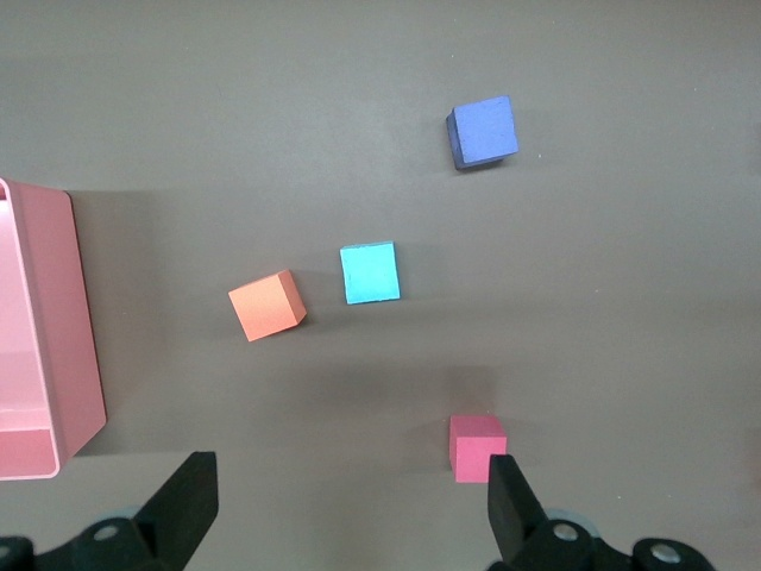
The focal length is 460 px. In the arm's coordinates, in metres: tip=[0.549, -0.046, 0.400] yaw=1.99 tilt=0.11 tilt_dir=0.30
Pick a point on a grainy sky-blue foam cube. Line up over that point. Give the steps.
Grainy sky-blue foam cube: at (371, 278)
Spot straight below the gripper: (378, 287)
Offset right in the picture ≈ -0.007 m
Offset up in the picture ≈ 0.010 m
Picture right, in the arm's axes = (cos(yaw), sin(yaw)) = (cos(1.99), sin(1.99)) = (-0.407, 0.913)
Picture up, in the arm's axes = (-sin(yaw), cos(yaw)) = (-0.913, -0.407)
Move = offset right × picture right + offset up × picture up = -0.007 × (-0.407, 0.913) + 0.010 × (-0.913, -0.407) = (-0.006, -0.010) m
Goal = tip + move = (0.549, -0.046) + (-0.006, -0.010) = (0.543, -0.056) m
Length of the move = √((-0.006)² + (-0.010)²) = 0.012 m
Lined up to begin with (within 0.02 m)? 0.012 < 0.02, so yes
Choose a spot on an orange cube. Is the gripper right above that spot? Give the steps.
Orange cube: at (268, 303)
Spot straight below the gripper: (378, 287)
Offset right in the picture ≈ -0.121 m
Offset up in the picture ≈ -0.015 m
Picture right, in the arm's axes = (cos(yaw), sin(yaw)) = (cos(1.99), sin(1.99)) = (-0.407, 0.913)
Picture up, in the arm's axes = (-sin(yaw), cos(yaw)) = (-0.913, -0.407)
Move = offset right × picture right + offset up × picture up = -0.121 × (-0.407, 0.913) + (-0.015) × (-0.913, -0.407) = (0.063, -0.104) m
Goal = tip + move = (0.549, -0.046) + (0.063, -0.104) = (0.612, -0.150) m
Length of the move = √(0.063² + (-0.104)²) = 0.122 m
Lined up (within 0.02 m)? 0.122 ≥ 0.02, so no
